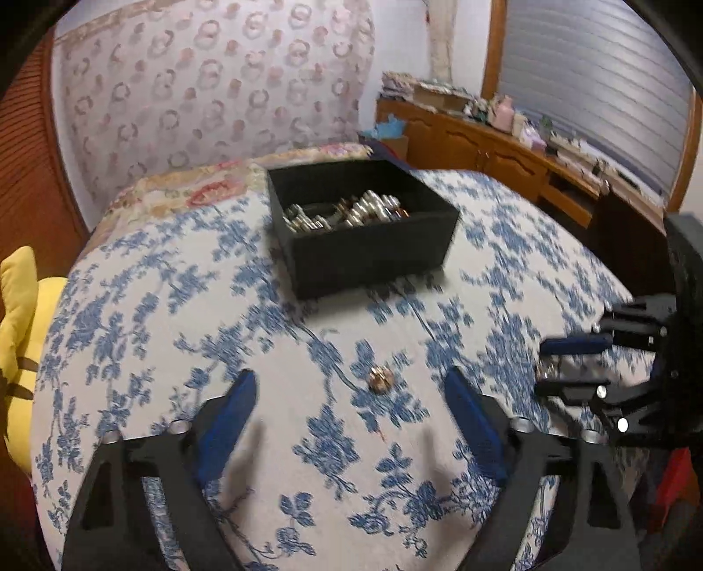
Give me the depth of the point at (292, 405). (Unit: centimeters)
13.9 centimeters
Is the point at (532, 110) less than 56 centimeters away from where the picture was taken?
no
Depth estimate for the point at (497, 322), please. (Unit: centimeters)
18.7 centimeters
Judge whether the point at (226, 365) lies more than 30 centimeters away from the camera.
no
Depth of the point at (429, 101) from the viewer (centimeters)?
140.5 centimeters
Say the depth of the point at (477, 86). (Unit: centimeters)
135.7 centimeters
